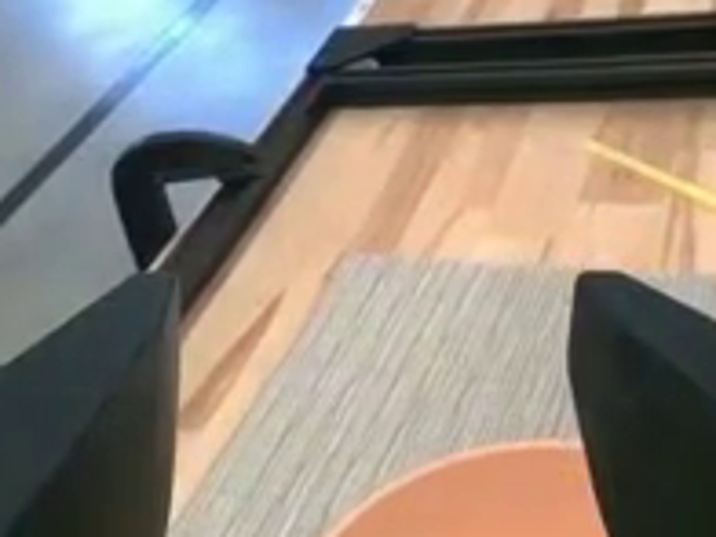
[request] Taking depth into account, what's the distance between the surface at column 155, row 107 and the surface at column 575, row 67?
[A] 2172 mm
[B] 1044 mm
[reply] [A]
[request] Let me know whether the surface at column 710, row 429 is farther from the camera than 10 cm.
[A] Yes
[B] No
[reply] [B]
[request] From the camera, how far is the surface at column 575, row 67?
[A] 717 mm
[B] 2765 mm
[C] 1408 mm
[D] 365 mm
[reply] [A]
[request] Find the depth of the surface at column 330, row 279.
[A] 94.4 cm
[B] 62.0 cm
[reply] [B]
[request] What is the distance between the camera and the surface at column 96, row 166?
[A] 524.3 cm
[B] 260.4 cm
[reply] [B]
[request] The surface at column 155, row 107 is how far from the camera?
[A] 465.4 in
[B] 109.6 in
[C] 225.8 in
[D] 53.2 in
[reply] [B]
